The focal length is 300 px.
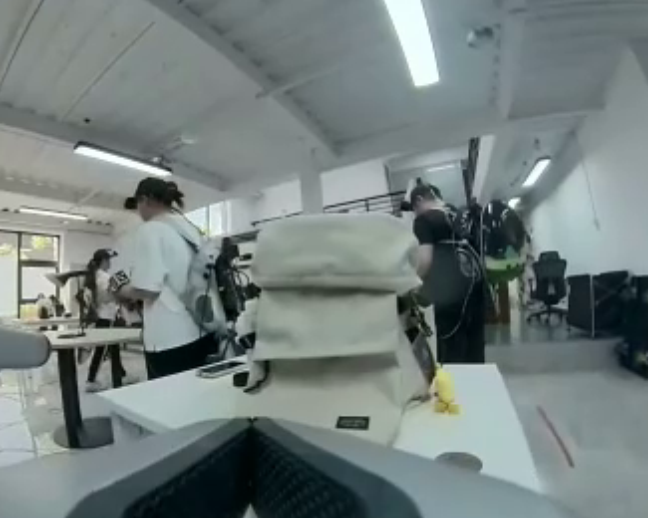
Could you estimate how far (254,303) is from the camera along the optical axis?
2.013ft

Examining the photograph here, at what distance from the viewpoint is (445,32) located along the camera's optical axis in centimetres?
210.0

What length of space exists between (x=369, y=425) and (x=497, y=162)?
4.789 meters

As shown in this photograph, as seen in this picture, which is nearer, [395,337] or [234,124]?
[395,337]

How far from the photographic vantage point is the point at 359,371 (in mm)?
454

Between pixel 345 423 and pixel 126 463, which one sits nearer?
pixel 126 463

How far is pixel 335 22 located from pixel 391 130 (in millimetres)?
1818

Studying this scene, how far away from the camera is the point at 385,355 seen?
17.80 inches

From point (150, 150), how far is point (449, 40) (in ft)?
10.889

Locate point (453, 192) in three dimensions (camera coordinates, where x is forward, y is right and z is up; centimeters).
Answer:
(461.3, 202.5, 102.8)

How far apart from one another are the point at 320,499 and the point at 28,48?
9.558 ft

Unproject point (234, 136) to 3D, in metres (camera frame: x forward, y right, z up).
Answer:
(3.250, -0.998, 1.444)

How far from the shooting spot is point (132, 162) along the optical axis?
2558 mm

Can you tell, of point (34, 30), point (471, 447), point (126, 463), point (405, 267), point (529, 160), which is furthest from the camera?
point (529, 160)

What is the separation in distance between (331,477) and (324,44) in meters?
2.728

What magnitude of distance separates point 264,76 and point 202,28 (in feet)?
2.370

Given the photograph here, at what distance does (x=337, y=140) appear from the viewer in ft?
12.401

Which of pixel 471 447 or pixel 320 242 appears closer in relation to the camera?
pixel 471 447

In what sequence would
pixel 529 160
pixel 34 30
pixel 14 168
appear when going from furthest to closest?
pixel 529 160, pixel 14 168, pixel 34 30

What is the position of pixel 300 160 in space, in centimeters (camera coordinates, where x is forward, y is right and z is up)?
(401.9, -29.9, 135.2)

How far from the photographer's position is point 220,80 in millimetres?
2314

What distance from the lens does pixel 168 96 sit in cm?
235.4

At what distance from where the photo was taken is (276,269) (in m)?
0.503
